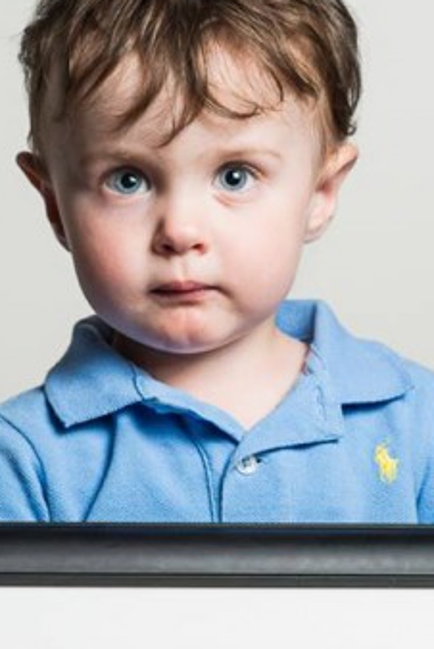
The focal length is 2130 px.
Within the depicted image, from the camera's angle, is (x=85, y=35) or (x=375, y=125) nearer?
(x=85, y=35)

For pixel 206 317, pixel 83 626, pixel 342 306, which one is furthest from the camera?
pixel 342 306

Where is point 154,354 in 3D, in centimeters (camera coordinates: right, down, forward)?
(-4, 2, 134)

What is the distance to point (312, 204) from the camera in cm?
136

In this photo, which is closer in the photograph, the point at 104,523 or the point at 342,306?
the point at 104,523

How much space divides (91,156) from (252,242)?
107 millimetres

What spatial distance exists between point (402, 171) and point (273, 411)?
662 mm

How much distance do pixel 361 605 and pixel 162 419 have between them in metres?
0.25

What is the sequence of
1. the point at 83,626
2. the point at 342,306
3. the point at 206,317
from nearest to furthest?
the point at 83,626 < the point at 206,317 < the point at 342,306

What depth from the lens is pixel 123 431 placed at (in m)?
1.31

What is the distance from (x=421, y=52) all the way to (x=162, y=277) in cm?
78

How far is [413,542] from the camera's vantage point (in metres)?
1.13

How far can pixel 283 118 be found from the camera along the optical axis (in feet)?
4.23

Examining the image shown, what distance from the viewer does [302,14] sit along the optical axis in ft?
4.40

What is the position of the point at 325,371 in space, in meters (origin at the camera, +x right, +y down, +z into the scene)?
(0.07, 0.03, 1.37)

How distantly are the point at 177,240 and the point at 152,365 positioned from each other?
0.13m

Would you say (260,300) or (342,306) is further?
(342,306)

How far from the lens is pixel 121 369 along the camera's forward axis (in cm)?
132

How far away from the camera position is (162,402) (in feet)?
4.27

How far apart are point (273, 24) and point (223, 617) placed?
1.31ft

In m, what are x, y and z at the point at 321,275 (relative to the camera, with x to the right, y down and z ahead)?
(0.09, -0.04, 1.91)

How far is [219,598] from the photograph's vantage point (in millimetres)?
1098

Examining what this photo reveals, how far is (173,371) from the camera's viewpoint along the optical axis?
1340mm
